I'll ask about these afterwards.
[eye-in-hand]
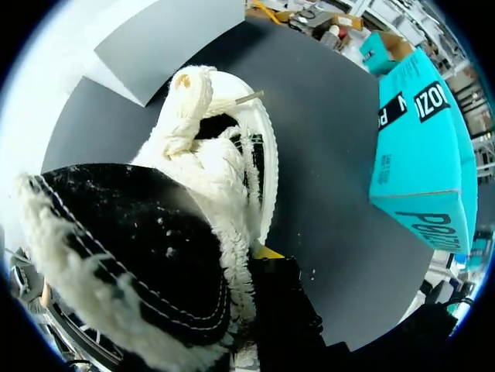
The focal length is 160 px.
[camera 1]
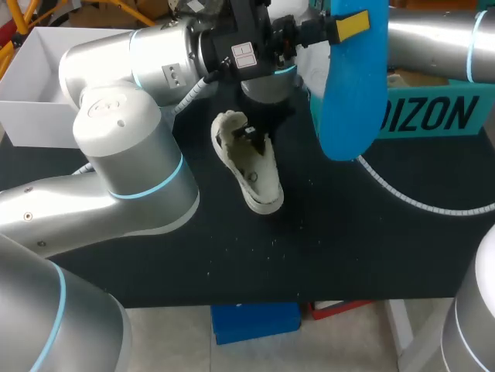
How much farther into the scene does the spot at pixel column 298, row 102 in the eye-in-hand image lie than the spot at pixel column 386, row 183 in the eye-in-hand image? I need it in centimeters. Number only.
5
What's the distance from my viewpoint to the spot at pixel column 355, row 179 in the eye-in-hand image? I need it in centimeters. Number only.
20
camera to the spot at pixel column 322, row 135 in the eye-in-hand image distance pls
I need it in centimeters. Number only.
20
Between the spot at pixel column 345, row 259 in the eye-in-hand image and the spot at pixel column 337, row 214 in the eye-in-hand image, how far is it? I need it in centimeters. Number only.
7
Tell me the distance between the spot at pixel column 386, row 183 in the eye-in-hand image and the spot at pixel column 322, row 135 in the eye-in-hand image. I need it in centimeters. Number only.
11
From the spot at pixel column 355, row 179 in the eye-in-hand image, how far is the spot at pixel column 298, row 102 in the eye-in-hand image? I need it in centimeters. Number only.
14
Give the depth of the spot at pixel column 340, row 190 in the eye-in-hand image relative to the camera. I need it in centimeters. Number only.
20
